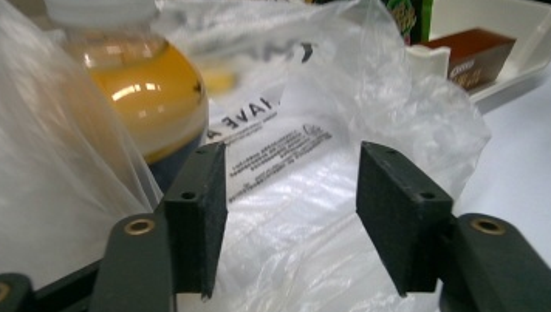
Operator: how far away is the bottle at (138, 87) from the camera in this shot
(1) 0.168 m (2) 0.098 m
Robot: (2) 0.098 m
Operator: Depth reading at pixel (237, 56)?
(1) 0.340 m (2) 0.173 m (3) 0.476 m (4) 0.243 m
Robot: (4) 0.243 m
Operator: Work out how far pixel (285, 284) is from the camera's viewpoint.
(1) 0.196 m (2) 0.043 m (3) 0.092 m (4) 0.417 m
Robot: (1) 0.196 m
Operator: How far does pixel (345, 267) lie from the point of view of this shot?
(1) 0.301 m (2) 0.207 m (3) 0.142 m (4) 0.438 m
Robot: (2) 0.207 m
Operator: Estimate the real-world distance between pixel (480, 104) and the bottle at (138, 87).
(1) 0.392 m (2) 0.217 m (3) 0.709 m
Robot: (1) 0.392 m
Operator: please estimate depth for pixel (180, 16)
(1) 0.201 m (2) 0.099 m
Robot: (1) 0.201 m
